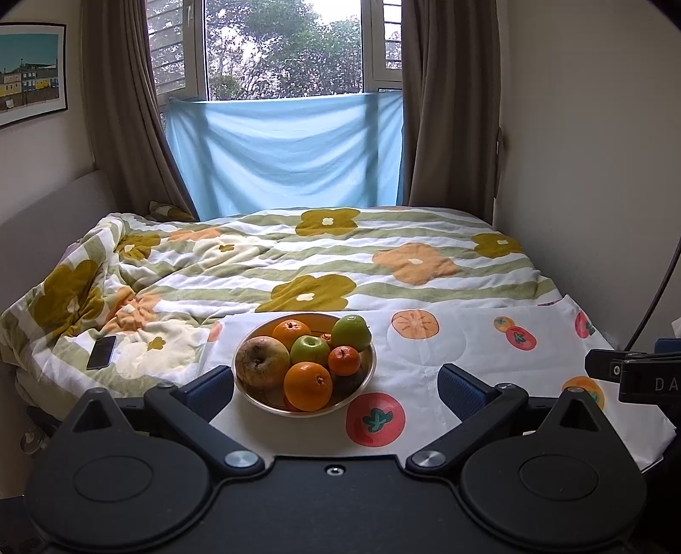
Moving the dark phone toward the brownish apple: is that a move to the left or to the right in this view?
Right
Looking at the dark phone, would the metal bowl at 367,370 have to come closer to the camera or go farther from it to end up there?
Farther
Is the small tangerine thinner than 0.019 meters in width? Return a boolean.
False
To move the small tangerine at 344,360 onto the spot where the brownish apple at 262,361 is, which way and how far in camera left/right, up/down and forward/back? I need it in metres.
0.102 meters left / 0.005 meters down / 0.012 meters forward
Horizontally in the image, is the small tangerine on the left or the right of the white fruit-print cloth at 447,345?
Left
